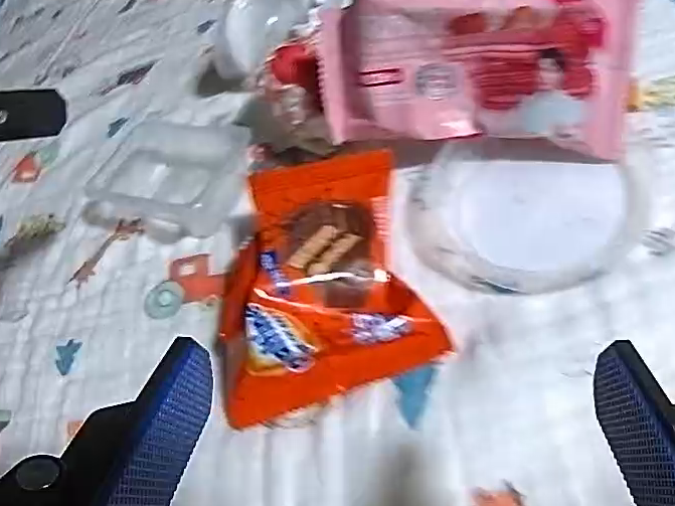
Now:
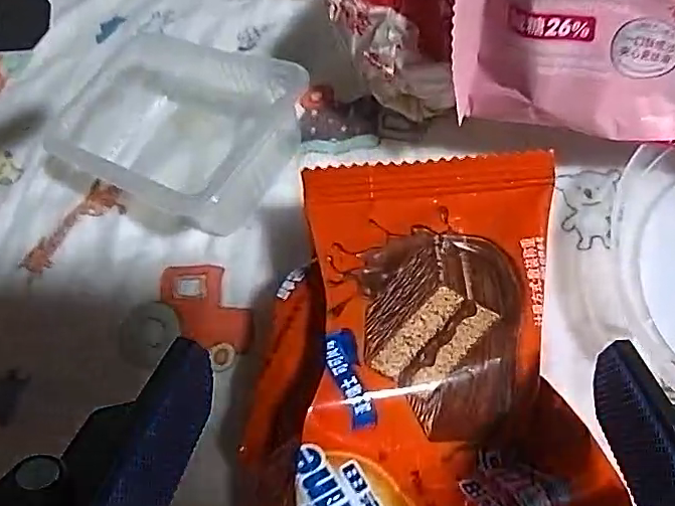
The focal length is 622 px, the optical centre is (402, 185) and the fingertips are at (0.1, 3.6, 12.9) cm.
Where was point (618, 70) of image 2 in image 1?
[422, 97]
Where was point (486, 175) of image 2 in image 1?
[351, 168]
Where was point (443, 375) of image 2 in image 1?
[329, 269]
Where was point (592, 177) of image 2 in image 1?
[429, 170]
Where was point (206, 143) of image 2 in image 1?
[192, 186]
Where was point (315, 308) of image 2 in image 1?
[258, 247]
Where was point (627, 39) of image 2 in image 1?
[423, 78]
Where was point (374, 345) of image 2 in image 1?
[289, 254]
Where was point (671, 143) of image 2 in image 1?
[468, 137]
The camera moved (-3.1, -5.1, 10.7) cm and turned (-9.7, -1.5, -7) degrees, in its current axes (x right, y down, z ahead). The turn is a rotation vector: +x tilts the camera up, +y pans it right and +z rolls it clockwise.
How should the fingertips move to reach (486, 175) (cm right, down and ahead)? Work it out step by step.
In image 1: (351, 168)
Lens distortion: small
With the camera's turn undone = (351, 168) rotated by (9.7, 1.5, 7) degrees = (376, 56)
Parallax in y = 56 - 175 = -119 px
Pixels from centre = 56 - 185 = -129 px
Depth = (focal length * move down - pixels from centre * move ahead) / parallax = (622 * (-5.1) - (-129) * 10.7) / (-119) = (-3172.2 - (-1380.3)) / (-119) = -1791.9 / (-119) = 15.1 cm
Right of the camera = (x - centre x) * depth / focal length = (486 - 402) * 15.1 / 622 = 2.0 cm
Down from the camera = (y - centre y) * depth / focal length = (175 - 185) * 15.1 / 622 = -0.2 cm
From the fingertips = (right, down, depth) - fingertips = (2.0, -0.2, 15.1) - (0.1, 3.6, 12.9) = (1.9, -3.8, 2.2) cm
If I closed now, would that point be between the fingertips? no
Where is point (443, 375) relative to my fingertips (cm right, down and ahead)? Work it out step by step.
In image 1: (329, 269)
Lens distortion: small
With the camera's turn undone = (329, 269) rotated by (9.7, 1.5, 7) degrees = (343, 155)
Parallax in y = 155 - 375 = -220 px
Pixels from centre = 155 - 185 = -30 px
Depth = (focal length * move down - pixels from centre * move ahead) / parallax = (622 * (-5.1) - (-30) * 10.7) / (-220) = (-3172.2 - (-321)) / (-220) = -2851.2 / (-220) = 13.0 cm
Right of the camera = (x - centre x) * depth / focal length = (443 - 402) * 13.0 / 622 = 0.9 cm
Down from the camera = (y - centre y) * depth / focal length = (375 - 185) * 13.0 / 622 = 4.0 cm
From the fingertips = (right, down, depth) - fingertips = (0.9, 4.0, 13.0) - (0.1, 3.6, 12.9) = (0.8, 0.4, 0.1) cm
If I closed now, would that point be between the fingertips? yes
